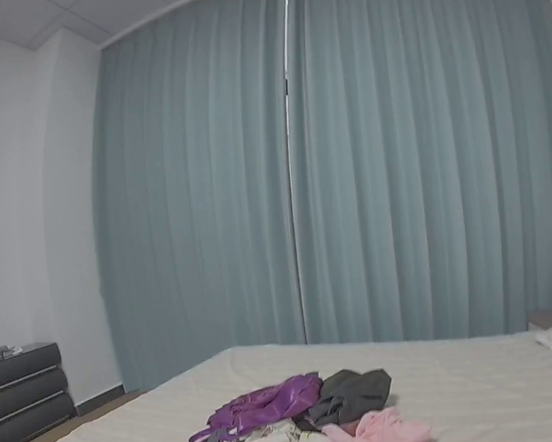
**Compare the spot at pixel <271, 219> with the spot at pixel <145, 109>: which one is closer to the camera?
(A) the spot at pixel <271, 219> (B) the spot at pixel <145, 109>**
A

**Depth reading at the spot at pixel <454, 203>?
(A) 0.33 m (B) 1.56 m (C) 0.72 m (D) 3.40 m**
B

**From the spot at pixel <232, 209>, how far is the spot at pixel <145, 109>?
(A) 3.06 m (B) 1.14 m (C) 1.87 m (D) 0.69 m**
B

